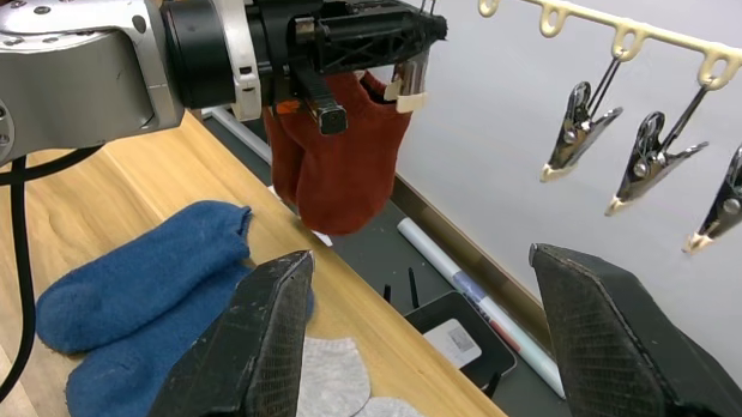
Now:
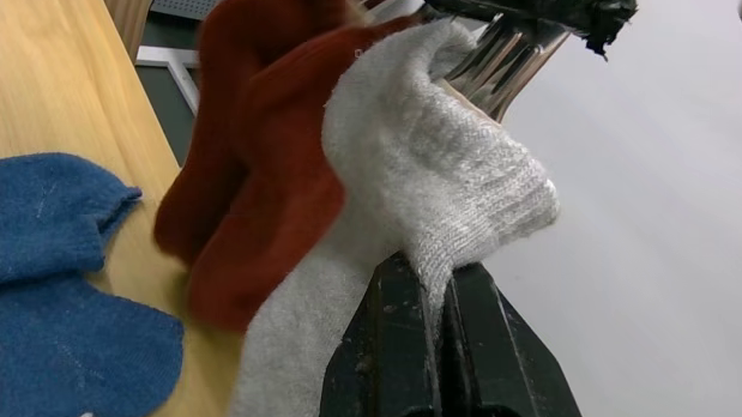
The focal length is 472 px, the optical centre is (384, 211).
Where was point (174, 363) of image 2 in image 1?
[309, 294]
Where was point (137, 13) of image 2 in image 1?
hidden
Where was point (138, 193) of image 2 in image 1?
[249, 209]
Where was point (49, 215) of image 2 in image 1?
[209, 237]
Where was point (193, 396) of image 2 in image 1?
[327, 308]
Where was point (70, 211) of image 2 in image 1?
[218, 231]
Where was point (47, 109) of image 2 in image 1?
[177, 180]
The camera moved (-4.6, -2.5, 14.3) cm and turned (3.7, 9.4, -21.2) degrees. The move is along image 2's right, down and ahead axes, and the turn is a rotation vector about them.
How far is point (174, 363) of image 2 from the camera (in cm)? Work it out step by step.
Match in image 1: (309, 294)
Lens distortion: small
Without the rotation = (309, 294) rotated by (-3.7, -9.4, 21.2) degrees = (194, 280)
Shift in y = 280 - 363 = -83 px
Pixels from centre = 280 - 211 = 69 px
Depth = (focal length * move down - pixels from centre * move ahead) / shift = (472 * (-2.5) - 69 * 14.3) / (-83) = (-1180 - 986.7) / (-83) = -2166.7 / (-83) = 26.1 cm
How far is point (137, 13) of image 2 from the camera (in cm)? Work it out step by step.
Match in image 1: hidden, so can't triangulate
Depth ≈ 46.4 cm
